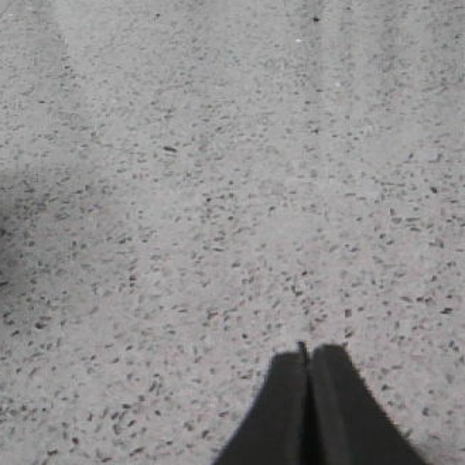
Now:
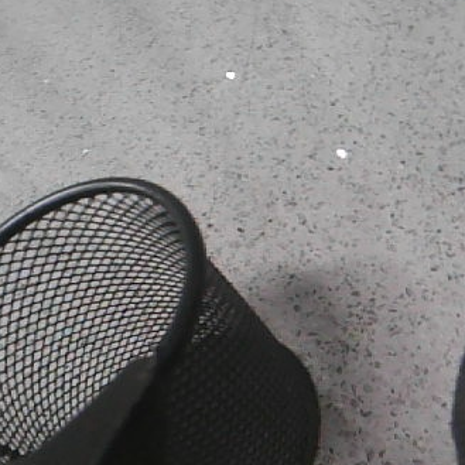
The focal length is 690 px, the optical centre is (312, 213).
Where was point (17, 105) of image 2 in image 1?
out of view
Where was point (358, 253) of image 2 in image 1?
[45, 161]
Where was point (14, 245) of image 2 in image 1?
out of view
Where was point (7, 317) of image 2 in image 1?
out of view
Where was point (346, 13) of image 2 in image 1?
[100, 4]
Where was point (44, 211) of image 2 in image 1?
out of view
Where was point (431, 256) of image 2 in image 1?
[121, 162]
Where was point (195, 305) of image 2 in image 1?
moved
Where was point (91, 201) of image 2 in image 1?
out of view
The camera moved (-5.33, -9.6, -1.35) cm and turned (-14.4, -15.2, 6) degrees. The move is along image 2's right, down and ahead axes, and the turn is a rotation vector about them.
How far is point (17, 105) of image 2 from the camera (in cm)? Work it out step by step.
Same point in image 1: out of view, so can't triangulate
Estimated depth ≈ 45.6 cm
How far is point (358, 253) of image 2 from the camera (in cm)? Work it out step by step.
Same point in image 1: (45, 161)
Lens distortion: small
With the camera's turn undone = (45, 161) rotated by (14.4, 15.2, -6) degrees = (220, 7)
Shift in y = 7 − 253 = -246 px
Pixels from centre = 7 − 213 = -206 px
Depth = (focal length × move down − pixels from centre × move ahead) / shift = (690 × (-9.6) − (-206) × (-1.35)) / (-246) = (-6624 − 278.1) / (-246) = -6902.1 / (-246) = 28.1 cm
